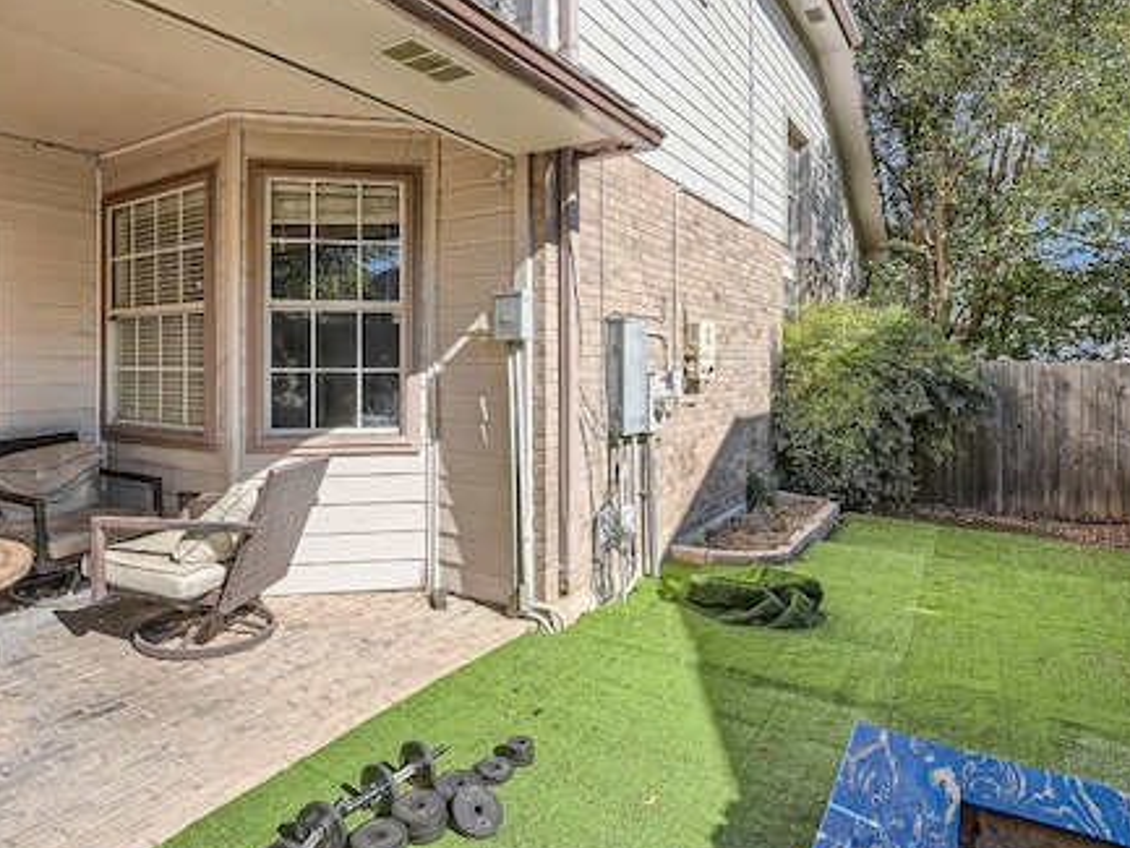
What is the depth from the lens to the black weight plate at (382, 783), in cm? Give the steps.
Edge pixels: (381, 759), (381, 814)
Physical size across the line of sight ≈ 20.0 cm
Size in the image = 814 - 759 = 55 px
Focal length ≈ 760 px
Distance = focal length * physical size / size in the image = 760 * 20.0 / 55 = 276.4 cm
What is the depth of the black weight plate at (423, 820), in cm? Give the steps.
Edge pixels: (420, 788), (420, 845)
Physical size across the line of sight ≈ 19.9 cm
Size in the image = 845 - 788 = 57 px
Distance = focal length * physical size / size in the image = 760 * 19.9 / 57 = 265.3 cm
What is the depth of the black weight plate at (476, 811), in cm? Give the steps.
Edge pixels: (476, 783), (476, 839)
Physical size across the line of sight ≈ 19.8 cm
Size in the image = 839 - 783 = 56 px
Distance = focal length * physical size / size in the image = 760 * 19.8 / 56 = 268.7 cm
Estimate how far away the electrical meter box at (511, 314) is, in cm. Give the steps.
Edge pixels: (511, 290), (511, 343)
Physical size across the line of sight ≈ 32.5 cm
Size in the image = 343 - 290 = 53 px
Distance = focal length * physical size / size in the image = 760 * 32.5 / 53 = 466.0 cm
